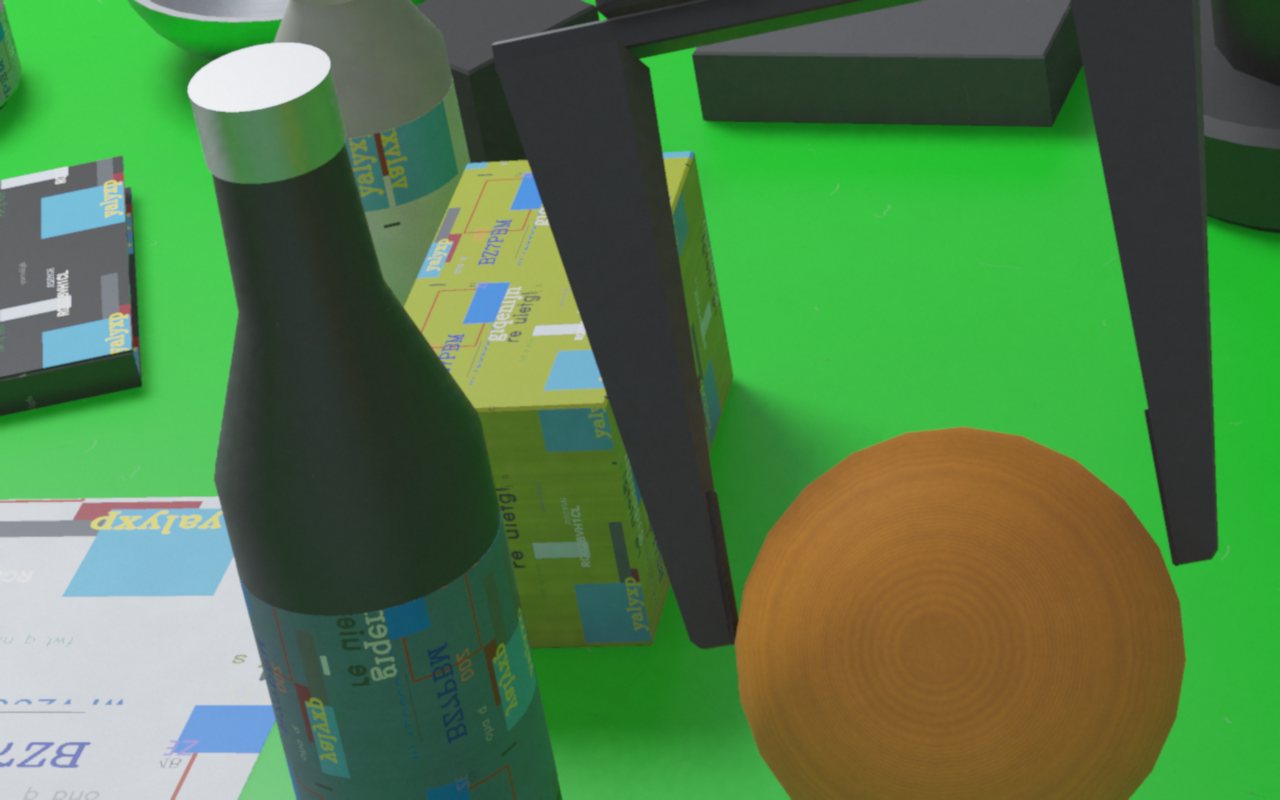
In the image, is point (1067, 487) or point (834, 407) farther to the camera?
point (834, 407)

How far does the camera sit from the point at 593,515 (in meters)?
1.006

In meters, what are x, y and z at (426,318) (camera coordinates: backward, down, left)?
(-1.038, -0.021, 0.056)

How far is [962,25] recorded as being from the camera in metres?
1.243

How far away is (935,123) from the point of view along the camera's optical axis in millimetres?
1243

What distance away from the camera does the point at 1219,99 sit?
3.788 feet

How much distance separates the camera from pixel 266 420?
2.753ft

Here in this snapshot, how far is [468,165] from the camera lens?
1.108 m

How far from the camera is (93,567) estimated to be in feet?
3.614

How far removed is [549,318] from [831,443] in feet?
0.353

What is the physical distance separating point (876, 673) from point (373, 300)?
0.225m

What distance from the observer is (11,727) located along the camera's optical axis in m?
1.041

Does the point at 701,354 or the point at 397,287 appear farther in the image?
the point at 397,287

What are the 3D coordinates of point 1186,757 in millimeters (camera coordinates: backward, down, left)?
(-950, 86, -132)

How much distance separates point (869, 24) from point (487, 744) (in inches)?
17.21

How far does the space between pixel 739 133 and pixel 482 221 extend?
0.656 ft

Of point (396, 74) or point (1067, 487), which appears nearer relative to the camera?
point (1067, 487)

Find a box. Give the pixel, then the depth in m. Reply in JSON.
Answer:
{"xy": [901, 67], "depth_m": 1.235}
